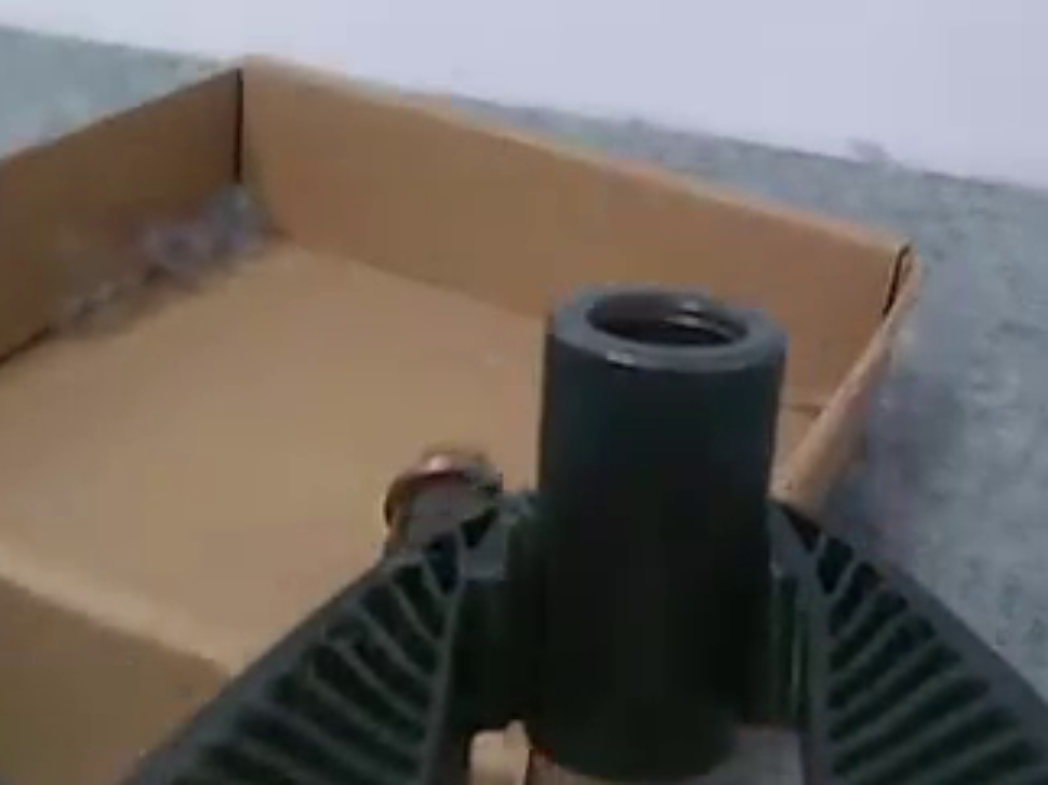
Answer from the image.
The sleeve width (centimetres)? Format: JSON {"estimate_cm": 1.9}
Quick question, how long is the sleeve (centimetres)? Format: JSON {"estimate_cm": 4.0}
